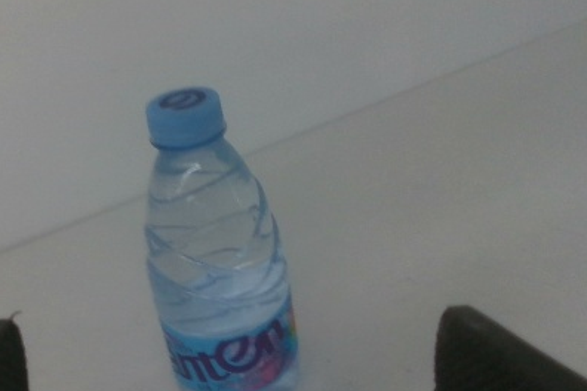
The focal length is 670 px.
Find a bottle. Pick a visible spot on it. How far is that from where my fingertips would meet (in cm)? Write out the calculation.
Where the fingertips would meet: pixel (235, 355), depth: about 11.9 cm
Bottle: pixel (215, 252), depth: about 27.6 cm
Forward = object depth - fingertip depth = 27.6 - 11.9 = 15.7 cm
Right of the fingertips: about -0.3 cm
Down from the fingertips: about -0.5 cm
Total distance = sqrt(forward^2 + right^2 + down^2) = sqrt(15.7^2 + (-0.3)^2 + (-0.5)^2) = 15.7 cm
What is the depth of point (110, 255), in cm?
49.0
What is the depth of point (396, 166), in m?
0.518
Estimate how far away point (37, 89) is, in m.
0.476
